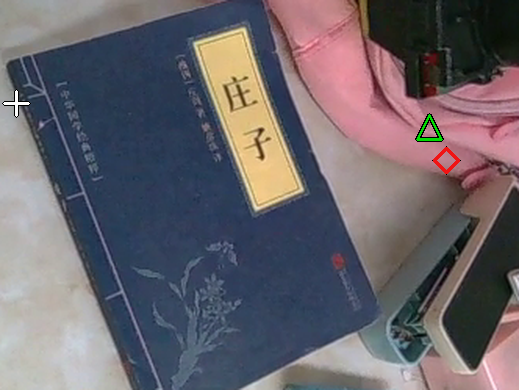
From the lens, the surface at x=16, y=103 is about 28.1cm away.
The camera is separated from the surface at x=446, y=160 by 41.0cm.
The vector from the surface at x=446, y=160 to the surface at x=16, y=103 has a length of 27.0cm.
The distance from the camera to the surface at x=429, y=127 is 37.9cm.
